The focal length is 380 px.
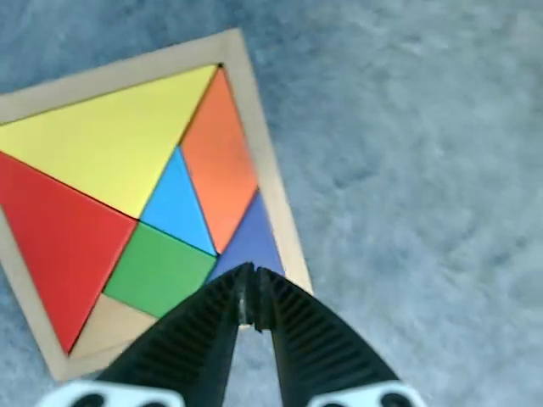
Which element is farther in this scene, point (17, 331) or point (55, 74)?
point (17, 331)

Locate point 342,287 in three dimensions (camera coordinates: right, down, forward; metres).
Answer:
(0.028, 0.039, 0.177)

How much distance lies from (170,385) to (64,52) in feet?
0.447

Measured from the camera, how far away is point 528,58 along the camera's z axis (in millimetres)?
163

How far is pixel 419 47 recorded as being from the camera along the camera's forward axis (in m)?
0.159

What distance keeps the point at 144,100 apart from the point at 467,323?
0.176 m

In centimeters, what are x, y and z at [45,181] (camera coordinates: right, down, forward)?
(-9.2, -0.9, 15.1)

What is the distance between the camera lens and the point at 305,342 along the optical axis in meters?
0.091

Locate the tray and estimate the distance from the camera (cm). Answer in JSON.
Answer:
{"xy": [270, 174], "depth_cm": 15.7}

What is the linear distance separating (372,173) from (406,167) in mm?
16

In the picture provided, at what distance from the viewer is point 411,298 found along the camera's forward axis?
7.10 inches

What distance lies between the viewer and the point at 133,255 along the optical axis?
158 mm

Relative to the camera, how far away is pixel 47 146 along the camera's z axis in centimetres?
14.8

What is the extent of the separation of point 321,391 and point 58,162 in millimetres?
131

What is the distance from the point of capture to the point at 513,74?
0.537 ft

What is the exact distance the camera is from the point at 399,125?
165 mm

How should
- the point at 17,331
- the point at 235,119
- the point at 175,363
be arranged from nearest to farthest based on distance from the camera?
the point at 175,363 < the point at 235,119 < the point at 17,331
